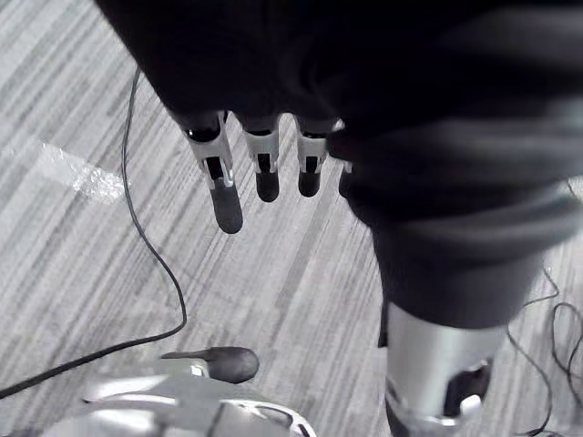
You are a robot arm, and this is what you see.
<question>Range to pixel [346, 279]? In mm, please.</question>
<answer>roughly 596 millimeters</answer>
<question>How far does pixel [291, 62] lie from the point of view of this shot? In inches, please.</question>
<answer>roughly 2.4 inches</answer>
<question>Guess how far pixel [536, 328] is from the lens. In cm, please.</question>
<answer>roughly 75.5 centimeters</answer>
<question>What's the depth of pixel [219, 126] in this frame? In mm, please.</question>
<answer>roughly 123 millimeters</answer>
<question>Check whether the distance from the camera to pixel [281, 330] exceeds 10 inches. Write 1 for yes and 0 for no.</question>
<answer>1</answer>
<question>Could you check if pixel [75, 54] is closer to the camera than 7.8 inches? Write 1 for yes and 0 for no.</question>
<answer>0</answer>
